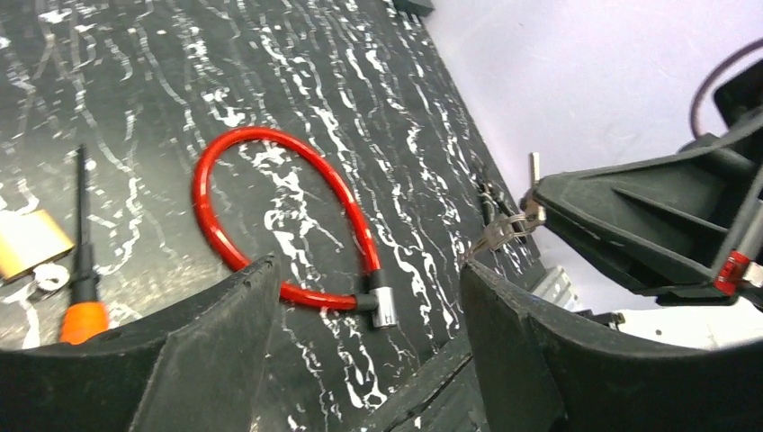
| the padlock distance (gripper tips) | 22.5 cm. |
